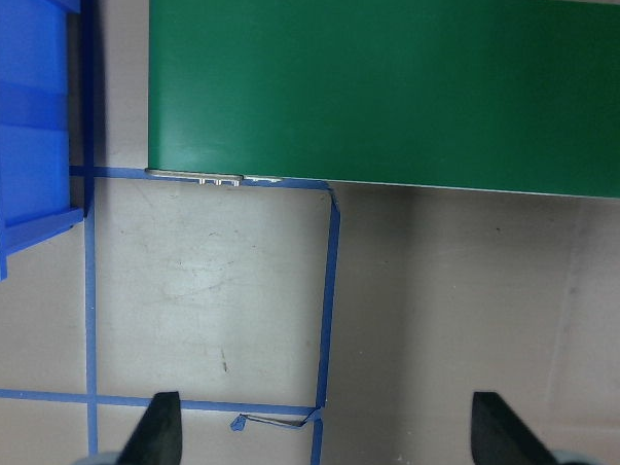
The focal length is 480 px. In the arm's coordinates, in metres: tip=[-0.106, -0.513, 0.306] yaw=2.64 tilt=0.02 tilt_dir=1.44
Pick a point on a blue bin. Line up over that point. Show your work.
Blue bin: pixel (17, 16)
Where the gripper would land: (306, 247)
Gap right in the picture ≈ -0.211 m
Gap up in the picture ≈ 0.195 m
Picture right, in the arm's axes = (cos(yaw), sin(yaw)) = (cos(2.64), sin(2.64)) = (-0.877, 0.481)
Picture up, in the arm's axes = (-sin(yaw), cos(yaw)) = (-0.481, -0.877)
Move = gap right × picture right + gap up × picture up = -0.211 × (-0.877, 0.481) + 0.195 × (-0.481, -0.877) = (0.091, -0.273) m
New position = tip + move = (-0.106, -0.513) + (0.091, -0.273) = (-0.015, -0.786) m
Length of the move = √(0.091² + (-0.273)²) = 0.288 m
Already lined up (within 0.02 m)? 0.288 ≥ 0.02, so no
